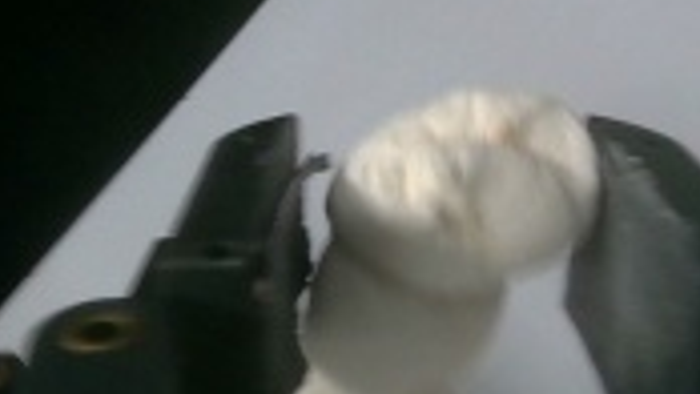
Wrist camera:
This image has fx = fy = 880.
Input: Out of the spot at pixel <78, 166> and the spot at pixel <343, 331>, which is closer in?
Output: spot at pixel <343, 331>
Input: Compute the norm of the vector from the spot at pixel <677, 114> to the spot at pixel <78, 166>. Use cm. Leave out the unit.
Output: 72.4
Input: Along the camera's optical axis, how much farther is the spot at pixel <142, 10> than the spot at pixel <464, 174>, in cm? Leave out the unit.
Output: 75.9
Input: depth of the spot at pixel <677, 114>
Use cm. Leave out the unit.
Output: 28.0
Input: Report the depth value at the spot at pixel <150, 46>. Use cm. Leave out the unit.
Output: 87.1
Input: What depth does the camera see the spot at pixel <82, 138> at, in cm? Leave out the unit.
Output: 88.3
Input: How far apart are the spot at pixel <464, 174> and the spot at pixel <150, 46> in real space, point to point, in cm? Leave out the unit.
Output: 82.0
